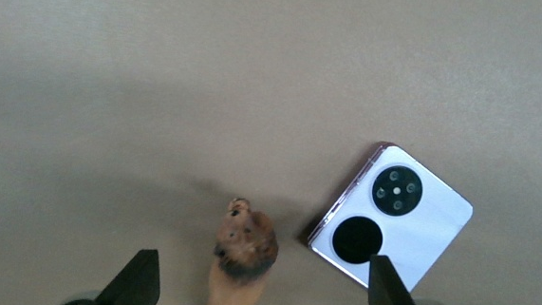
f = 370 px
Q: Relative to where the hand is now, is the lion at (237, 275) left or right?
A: left
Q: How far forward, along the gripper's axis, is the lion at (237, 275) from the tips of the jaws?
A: 1.4cm
